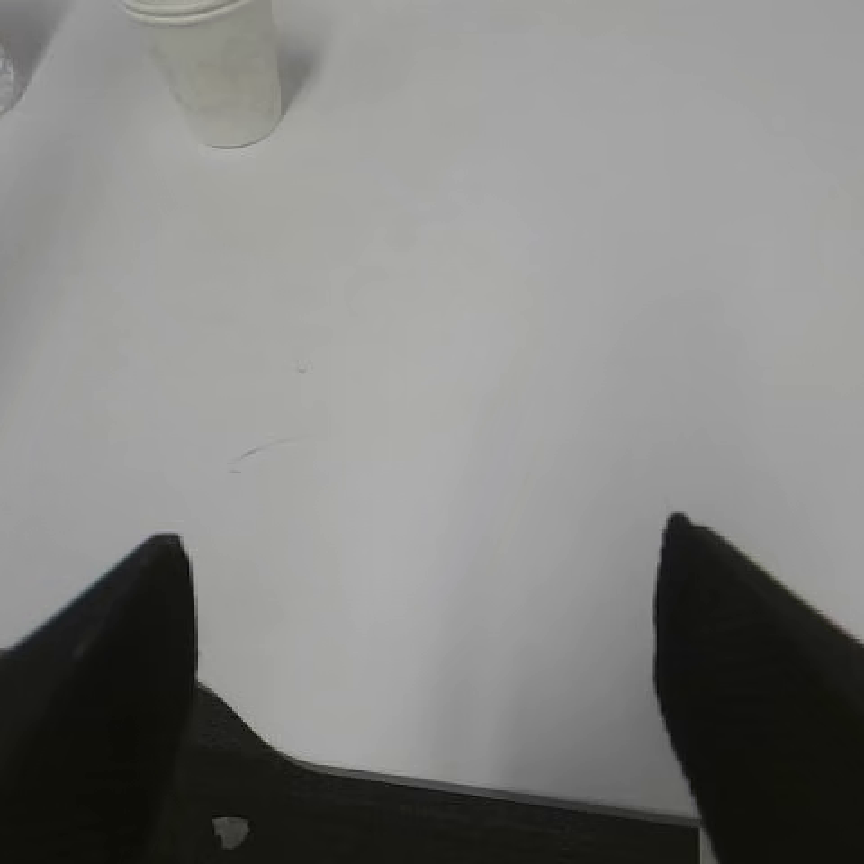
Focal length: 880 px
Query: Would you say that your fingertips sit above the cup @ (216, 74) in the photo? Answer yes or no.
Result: No
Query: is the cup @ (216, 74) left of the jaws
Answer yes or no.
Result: Yes
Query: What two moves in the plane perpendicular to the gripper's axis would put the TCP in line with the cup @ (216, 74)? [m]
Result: Left 0.097 metres, then up 0.037 metres
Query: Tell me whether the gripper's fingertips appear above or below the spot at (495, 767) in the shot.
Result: Above
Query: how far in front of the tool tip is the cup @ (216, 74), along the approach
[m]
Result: 0.378 metres
